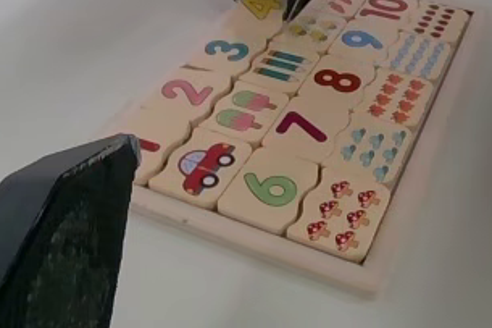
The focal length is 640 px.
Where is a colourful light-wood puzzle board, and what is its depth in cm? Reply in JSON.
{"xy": [292, 136], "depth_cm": 25.5}
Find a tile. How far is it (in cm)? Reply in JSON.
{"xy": [265, 196], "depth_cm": 22.8}
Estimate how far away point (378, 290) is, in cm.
20.2
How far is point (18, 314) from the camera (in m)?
0.061
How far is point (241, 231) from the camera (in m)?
0.217
